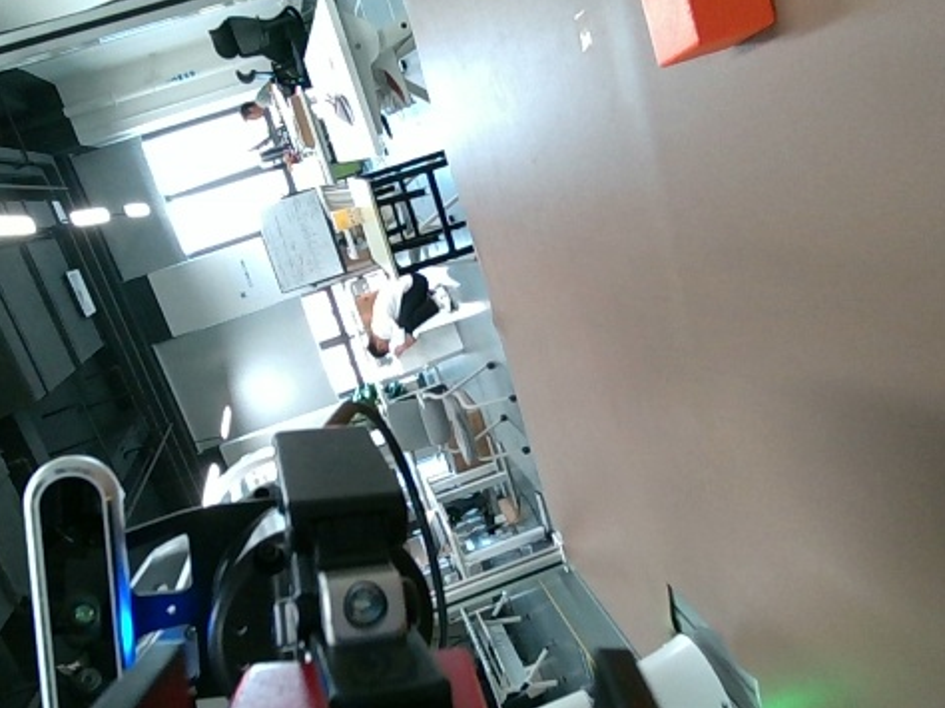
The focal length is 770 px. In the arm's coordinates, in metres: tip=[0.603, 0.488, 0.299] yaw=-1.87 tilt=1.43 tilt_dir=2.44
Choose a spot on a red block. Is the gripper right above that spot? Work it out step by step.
Red block: at (706, 0)
Going straight down, the gripper lands at: (396, 673)
Error right in the picture ≈ -0.255 m (as if seen from straight overhead; perspective puts the point's pixel right of the landing spot)
Error up in the picture ≈ -0.149 m (as if seen from straight overhead; perspective puts the point's pixel above the landing spot)
Picture right, in the arm's axes = (cos(yaw), sin(yaw)) = (cos(-1.87), sin(-1.87)) = (-0.295, -0.956)
Picture up, in the arm's axes = (-sin(yaw), cos(yaw)) = (0.956, -0.295)
Move = error right · picture right + error up · picture up = -0.255 · (-0.295, -0.956) + (-0.149) · (0.956, -0.295) = (-0.067, 0.288) m
Goal = tip + move = (0.603, 0.488) + (-0.067, 0.288) = (0.536, 0.776) m
Length of the move = √((-0.067)² + 0.288²) = 0.296 m
Lined up (within 0.02 m)? 0.296 ≥ 0.02, so no
